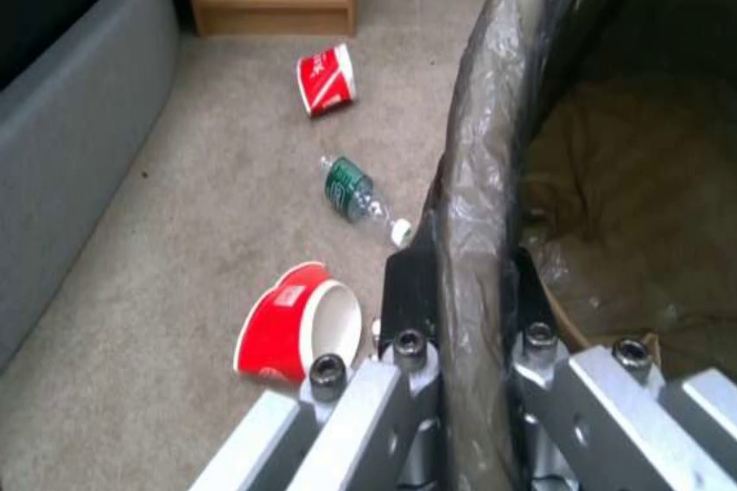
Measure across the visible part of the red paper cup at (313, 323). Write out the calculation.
Physical span ≈ 13.7 cm
Edges: (249, 312), (360, 331)
Span in pixels = √((360 − 249)² + (331 − 312)²) = 113 px
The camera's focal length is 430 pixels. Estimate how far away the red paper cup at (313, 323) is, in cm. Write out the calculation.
Depth = focal length × physical span ÷ span in pixels = 430 × 13.7 ÷ 113 = 52.1 cm
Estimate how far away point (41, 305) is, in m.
0.53
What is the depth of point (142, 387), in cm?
49.8
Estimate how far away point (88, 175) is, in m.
0.61
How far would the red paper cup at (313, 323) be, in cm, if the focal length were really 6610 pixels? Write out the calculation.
Depth = focal length × physical span ÷ span in pixels = 6610 × 13.7 ÷ 113 = 801.4 cm
